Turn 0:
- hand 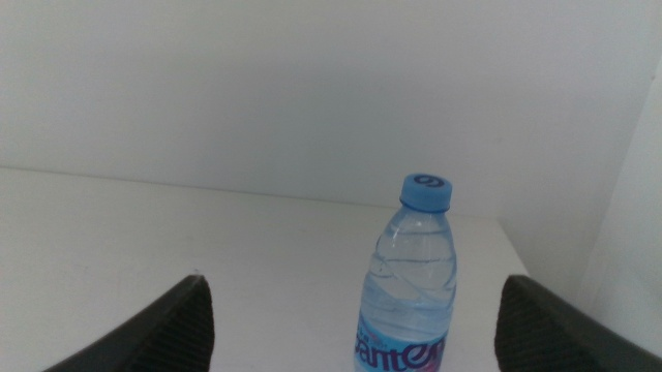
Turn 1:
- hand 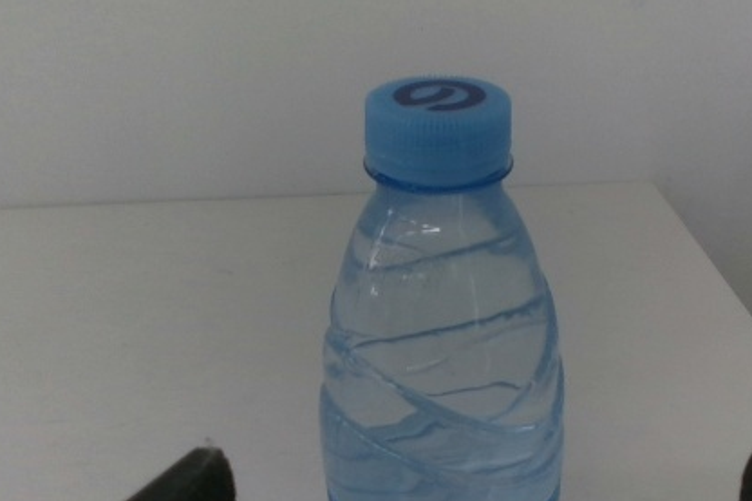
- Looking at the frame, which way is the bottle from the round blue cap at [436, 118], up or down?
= down
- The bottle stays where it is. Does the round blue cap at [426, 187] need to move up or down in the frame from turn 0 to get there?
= down
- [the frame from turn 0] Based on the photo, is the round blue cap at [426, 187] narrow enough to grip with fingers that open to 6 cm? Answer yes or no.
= yes
